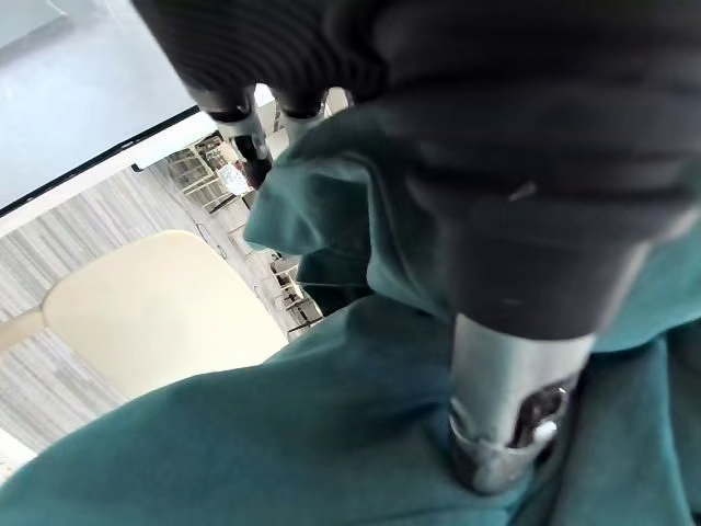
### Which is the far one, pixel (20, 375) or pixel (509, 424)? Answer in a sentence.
Of the pair pixel (20, 375) and pixel (509, 424), the one farther out is pixel (20, 375).

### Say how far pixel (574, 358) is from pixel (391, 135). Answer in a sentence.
Going straight from pixel (574, 358) to pixel (391, 135) covers 55 mm.

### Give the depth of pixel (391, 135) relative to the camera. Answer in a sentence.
The estimated depth of pixel (391, 135) from the camera is 56 mm.

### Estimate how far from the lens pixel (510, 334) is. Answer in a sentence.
Pixel (510, 334) appears at a camera distance of 63 mm.

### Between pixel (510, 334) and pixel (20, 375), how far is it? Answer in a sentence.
The vector from pixel (20, 375) to pixel (510, 334) has a length of 1295 mm.

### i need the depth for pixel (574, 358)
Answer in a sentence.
The range from the camera to pixel (574, 358) is 65 mm.

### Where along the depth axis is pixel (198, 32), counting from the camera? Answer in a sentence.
Along the camera's viewing axis, pixel (198, 32) is 61 mm out.

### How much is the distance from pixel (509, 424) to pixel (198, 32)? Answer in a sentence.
The vector from pixel (509, 424) to pixel (198, 32) has a length of 101 mm.

